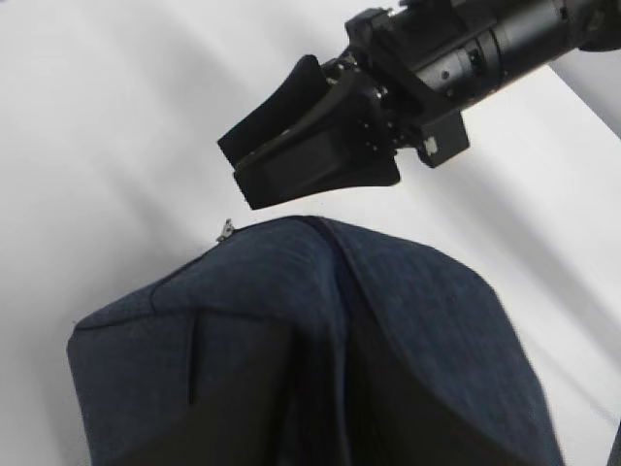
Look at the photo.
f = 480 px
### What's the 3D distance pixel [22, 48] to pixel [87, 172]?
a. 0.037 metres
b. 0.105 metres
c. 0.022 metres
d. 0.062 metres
b

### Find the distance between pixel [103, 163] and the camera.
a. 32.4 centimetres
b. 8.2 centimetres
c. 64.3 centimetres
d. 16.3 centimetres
a

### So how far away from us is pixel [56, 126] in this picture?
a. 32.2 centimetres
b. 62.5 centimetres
a

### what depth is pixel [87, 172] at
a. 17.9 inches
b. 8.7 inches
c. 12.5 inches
c

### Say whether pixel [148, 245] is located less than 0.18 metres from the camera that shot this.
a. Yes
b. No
b

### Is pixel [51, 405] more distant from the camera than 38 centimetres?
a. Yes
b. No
b

